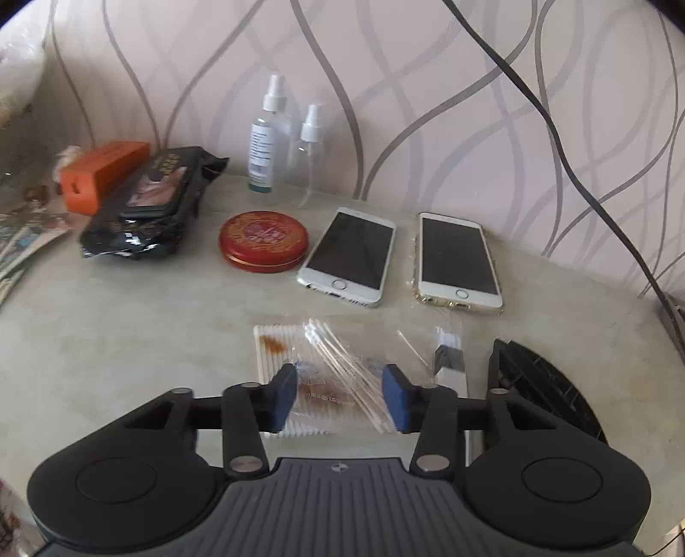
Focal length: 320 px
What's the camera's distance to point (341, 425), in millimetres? 160 millimetres
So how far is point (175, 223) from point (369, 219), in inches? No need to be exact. 8 inches
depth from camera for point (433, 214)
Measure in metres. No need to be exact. 0.36 metres
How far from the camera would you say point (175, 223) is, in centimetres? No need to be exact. 22 centimetres
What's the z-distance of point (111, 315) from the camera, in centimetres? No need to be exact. 18 centimetres
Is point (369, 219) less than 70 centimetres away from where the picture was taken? yes
